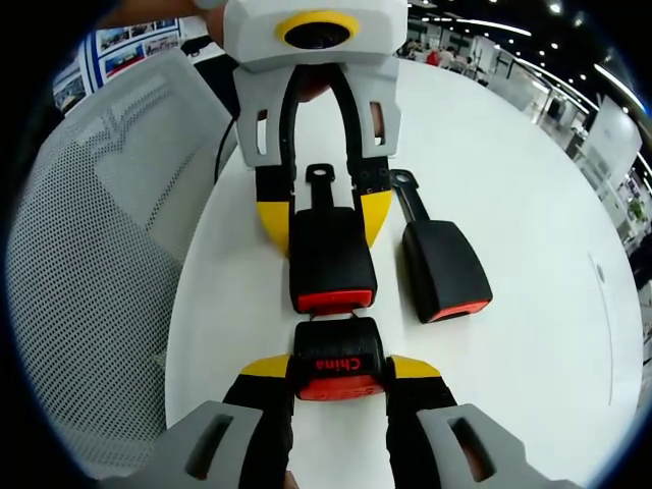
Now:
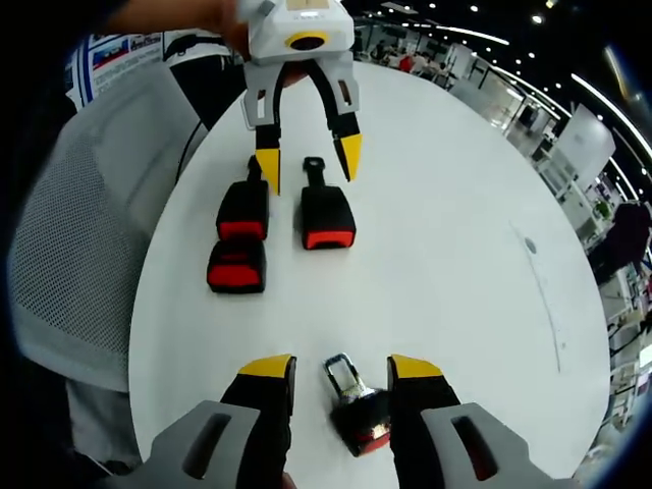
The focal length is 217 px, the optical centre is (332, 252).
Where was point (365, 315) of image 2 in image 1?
[482, 393]
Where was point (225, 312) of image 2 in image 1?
[314, 416]
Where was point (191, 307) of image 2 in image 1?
hidden
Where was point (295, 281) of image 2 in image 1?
hidden
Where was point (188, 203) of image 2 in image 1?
[230, 239]
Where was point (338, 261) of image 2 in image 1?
[457, 331]
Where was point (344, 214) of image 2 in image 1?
[473, 271]
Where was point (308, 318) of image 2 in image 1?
hidden
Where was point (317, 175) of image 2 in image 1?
[413, 201]
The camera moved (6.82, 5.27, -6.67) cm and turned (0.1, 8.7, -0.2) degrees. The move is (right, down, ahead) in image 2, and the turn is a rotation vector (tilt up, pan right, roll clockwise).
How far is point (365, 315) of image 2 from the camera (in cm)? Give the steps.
Same point in image 1: (482, 393)
Lens distortion: too large to triangulate
Estimated depth ≈ 19.4 cm
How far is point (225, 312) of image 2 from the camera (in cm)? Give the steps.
Same point in image 1: (314, 416)
Lens distortion: too large to triangulate
Estimated depth ≈ 17.5 cm
